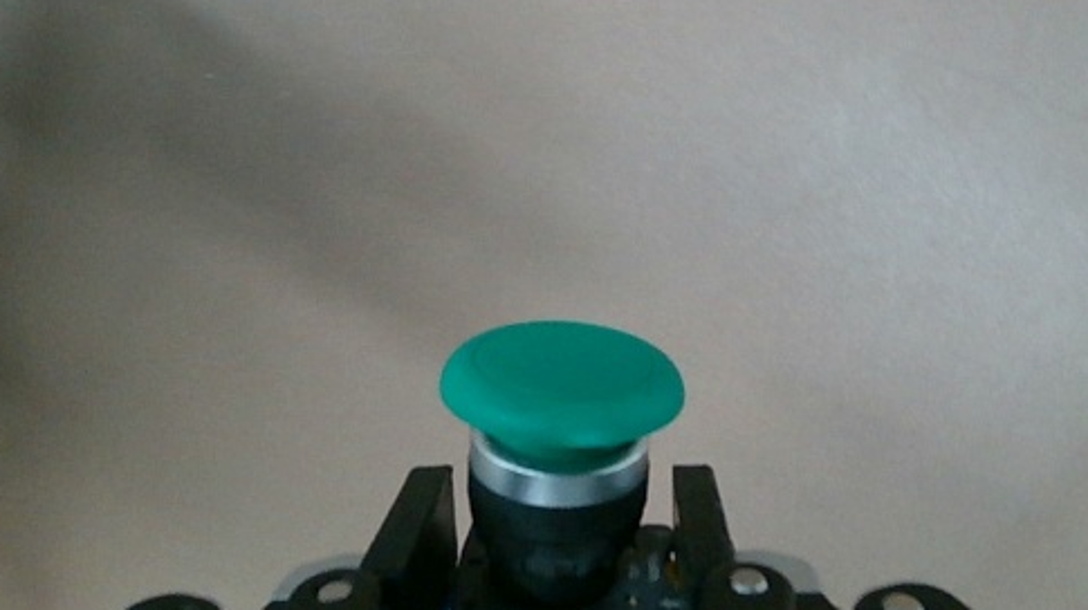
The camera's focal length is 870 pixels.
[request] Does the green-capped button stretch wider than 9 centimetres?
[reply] no
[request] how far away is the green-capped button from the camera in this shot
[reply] approximately 13.0 centimetres
